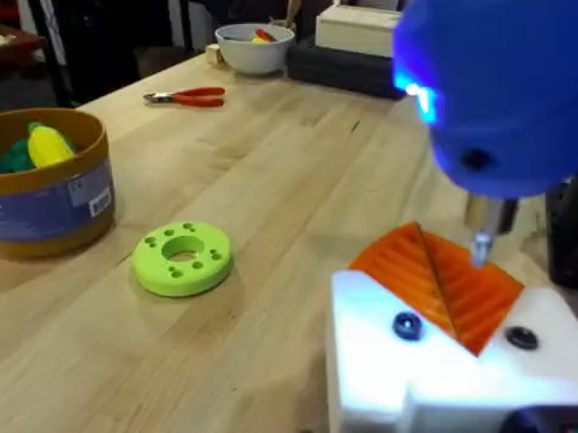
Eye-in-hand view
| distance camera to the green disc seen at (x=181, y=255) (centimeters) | 42.3 |
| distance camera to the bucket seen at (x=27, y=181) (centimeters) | 36.5 |
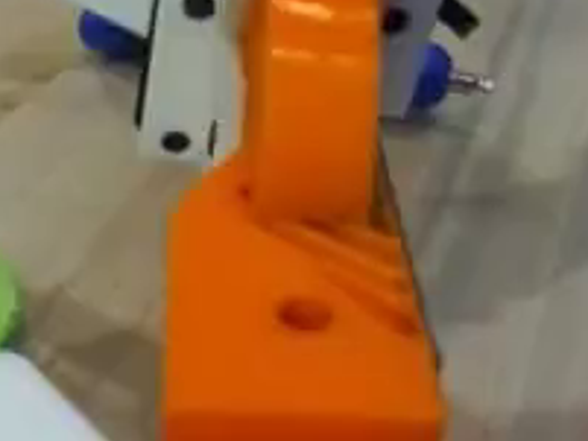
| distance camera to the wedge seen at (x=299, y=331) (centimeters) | 15.8 |
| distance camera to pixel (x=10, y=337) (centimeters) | 38.9 |
